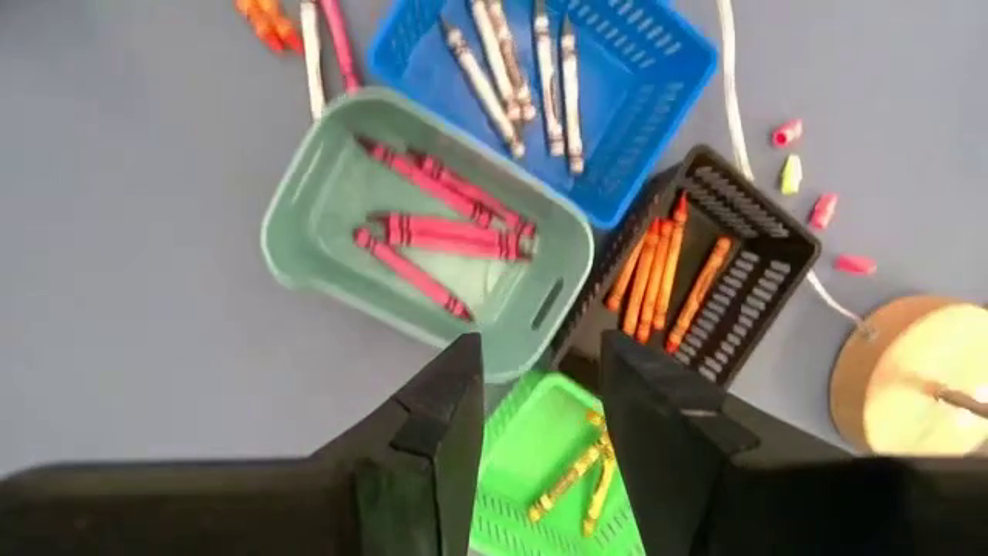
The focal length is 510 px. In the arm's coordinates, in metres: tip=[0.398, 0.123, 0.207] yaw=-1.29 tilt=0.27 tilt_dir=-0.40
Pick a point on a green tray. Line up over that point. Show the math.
Green tray: pixel (337, 186)
Where the gripper would land: (454, 258)
Gap right in the picture ≈ -0.068 m
Gap up in the picture ≈ 0.043 m
Picture right, in the arm's axes = (cos(yaw), sin(yaw)) = (cos(-1.29), sin(-1.29)) = (0.277, -0.961)
Picture up, in the arm's axes = (-sin(yaw), cos(yaw)) = (0.961, 0.277)
Move = gap right * picture right + gap up * picture up = -0.068 * (0.277, -0.961) + 0.043 * (0.961, 0.277) = (0.022, 0.077) m
Goal = tip + move = (0.398, 0.123) + (0.022, 0.077) = (0.420, 0.200) m
Length of the move = sqrt(0.022^2 + 0.077^2) = 0.080 m
Lined up already (within 0.02 m)? 0.080 >= 0.02, so no
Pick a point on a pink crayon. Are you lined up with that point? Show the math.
Pink crayon: pixel (412, 275)
Where the gripper would land: (454, 258)
Gap right in the picture ≈ -0.026 m
Gap up in the picture ≈ -0.009 m
Picture right, in the arm's axes = (cos(yaw), sin(yaw)) = (cos(-1.29), sin(-1.29)) = (0.277, -0.961)
Picture up, in the arm's axes = (-sin(yaw), cos(yaw)) = (0.961, 0.277)
Move = gap right * picture right + gap up * picture up = -0.026 * (0.277, -0.961) + (-0.009) * (0.961, 0.277) = (-0.016, 0.022) m
Goal = tip + move = (0.398, 0.123) + (-0.016, 0.022) = (0.382, 0.145) m
Length of the move = sqrt((-0.016)^2 + 0.022^2) = 0.027 m
Lined up (within 0.02 m)? 0.027 >= 0.02, so no
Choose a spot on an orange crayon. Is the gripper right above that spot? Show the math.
Orange crayon: pixel (718, 255)
Where the gripper would land: (454, 258)
Gap right in the picture ≈ 0.181 m
Gap up in the picture ≈ -0.001 m
Picture right, in the arm's axes = (cos(yaw), sin(yaw)) = (cos(-1.29), sin(-1.29)) = (0.277, -0.961)
Picture up, in the arm's axes = (-sin(yaw), cos(yaw)) = (0.961, 0.277)
Move = gap right * picture right + gap up * picture up = 0.181 * (0.277, -0.961) + (-0.001) * (0.961, 0.277) = (0.049, -0.174) m
Goal = tip + move = (0.398, 0.123) + (0.049, -0.174) = (0.447, -0.051) m
Length of the move = sqrt(0.049^2 + (-0.174)^2) = 0.181 m
Lined up (within 0.02 m)? 0.181 >= 0.02, so no
